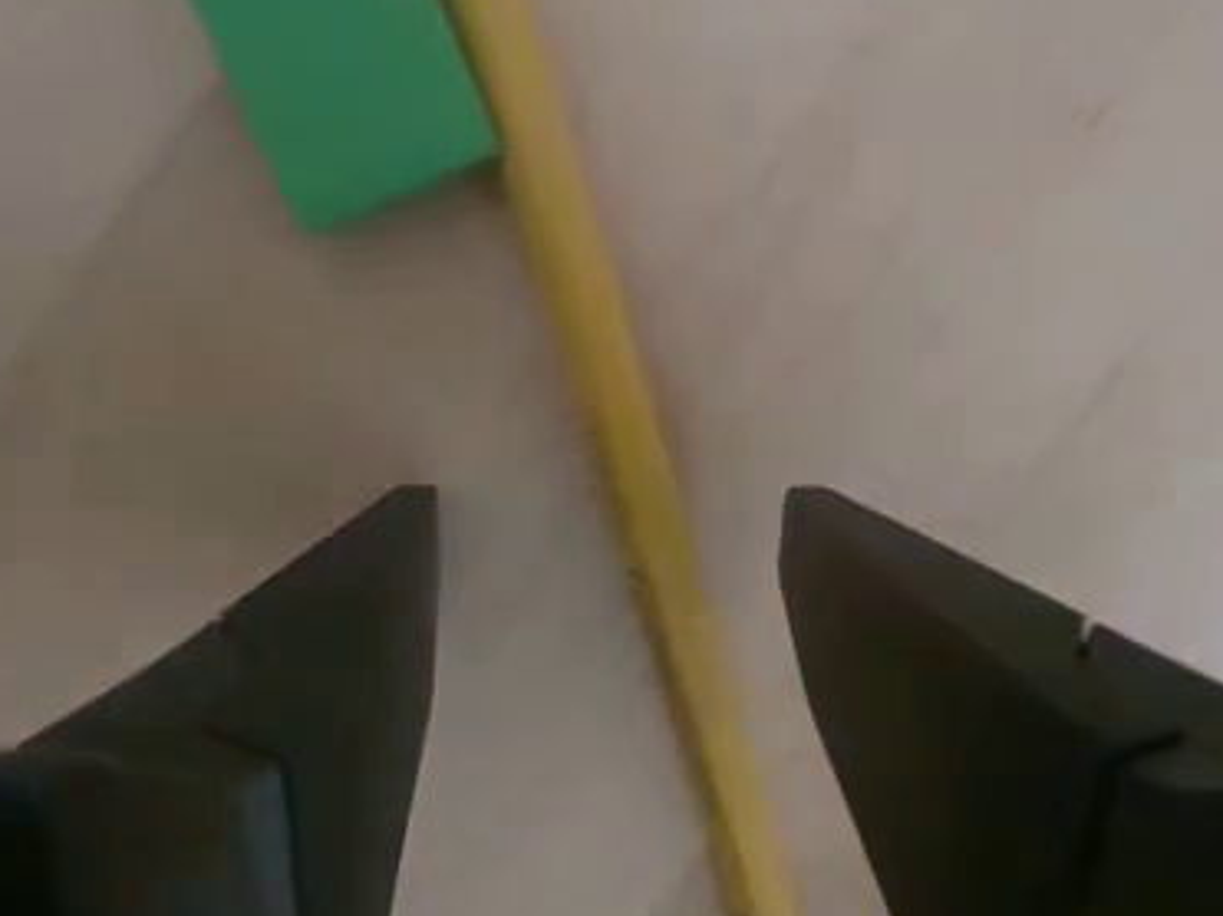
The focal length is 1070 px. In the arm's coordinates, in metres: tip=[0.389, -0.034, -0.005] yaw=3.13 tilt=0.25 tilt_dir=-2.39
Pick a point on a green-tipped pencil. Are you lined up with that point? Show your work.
Green-tipped pencil: pixel (591, 337)
Where the gripper would land: (586, 530)
Gap right in the image: about -0.001 m
Gap up in the image: about 0.021 m
Image right, in the arm's axes = (cos(yaw), sin(yaw)) = (cos(3.13), sin(3.13)) = (-1.000, 0.012)
Image up, in the arm's axes = (-sin(yaw), cos(yaw)) = (-0.012, -1.000)
Move = gap right * image right + gap up * image up = -0.001 * (-1.000, 0.012) + 0.021 * (-0.012, -1.000) = (0.001, -0.021) m
Target = tip + move = (0.389, -0.034) + (0.001, -0.021) = (0.390, -0.055) m
Distance to move = sqrt(0.001^2 + (-0.021)^2) = 0.021 m
Lined up (within 0.02 m)? 0.021 >= 0.02, so no
